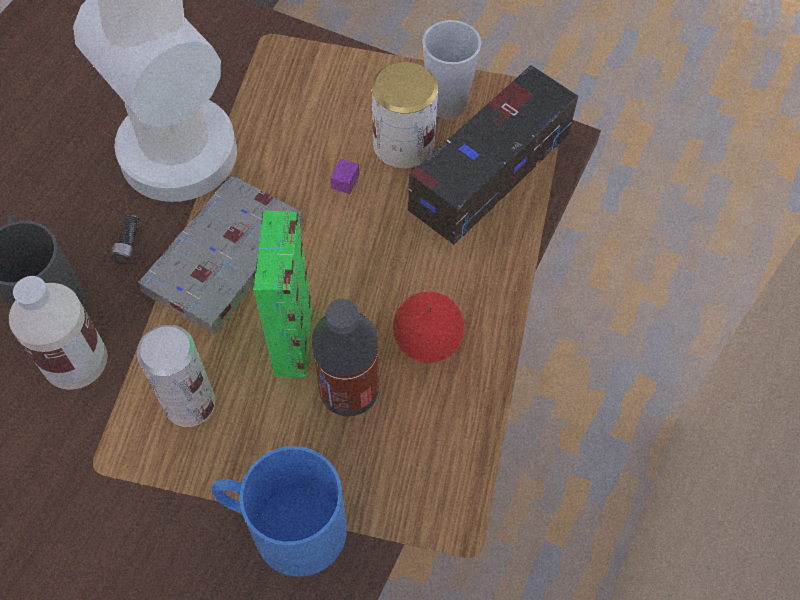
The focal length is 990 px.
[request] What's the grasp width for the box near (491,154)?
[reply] 4 in
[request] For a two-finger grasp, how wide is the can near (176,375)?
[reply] 2 in
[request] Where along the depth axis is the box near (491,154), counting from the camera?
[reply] 43 in
